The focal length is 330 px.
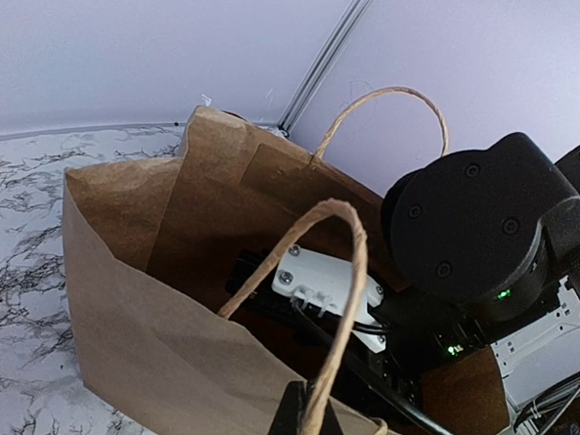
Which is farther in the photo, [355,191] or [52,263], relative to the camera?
[52,263]

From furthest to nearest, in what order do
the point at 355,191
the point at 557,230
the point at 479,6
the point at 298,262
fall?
the point at 479,6
the point at 355,191
the point at 298,262
the point at 557,230

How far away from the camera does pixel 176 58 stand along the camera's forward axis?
0.596 meters

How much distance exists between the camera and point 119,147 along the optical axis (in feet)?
1.866

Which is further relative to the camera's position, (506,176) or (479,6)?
(479,6)

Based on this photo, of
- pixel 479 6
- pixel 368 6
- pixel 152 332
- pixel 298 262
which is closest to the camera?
pixel 152 332

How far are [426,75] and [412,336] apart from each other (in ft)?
2.180

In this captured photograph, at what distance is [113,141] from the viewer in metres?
0.571

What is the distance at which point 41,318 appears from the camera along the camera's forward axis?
313 mm

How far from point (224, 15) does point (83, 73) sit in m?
0.299

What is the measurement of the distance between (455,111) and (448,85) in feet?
0.201

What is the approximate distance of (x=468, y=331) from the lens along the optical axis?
15.1cm

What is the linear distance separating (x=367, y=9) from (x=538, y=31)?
427 mm

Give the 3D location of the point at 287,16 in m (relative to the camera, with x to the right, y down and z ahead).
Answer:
(-0.010, -0.459, 0.659)

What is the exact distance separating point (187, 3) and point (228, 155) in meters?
0.483

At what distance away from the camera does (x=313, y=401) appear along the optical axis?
77 mm

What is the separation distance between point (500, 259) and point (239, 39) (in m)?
0.713

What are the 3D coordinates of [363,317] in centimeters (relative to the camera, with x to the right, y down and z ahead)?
(4.3, 5.8, 18.4)

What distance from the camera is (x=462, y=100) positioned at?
608mm

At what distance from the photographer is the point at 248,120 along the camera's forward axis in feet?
2.864

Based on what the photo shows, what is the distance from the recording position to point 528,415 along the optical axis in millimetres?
530

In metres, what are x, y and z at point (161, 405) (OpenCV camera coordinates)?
(-0.101, 0.144, 0.215)

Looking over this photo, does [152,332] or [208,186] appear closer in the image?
[152,332]
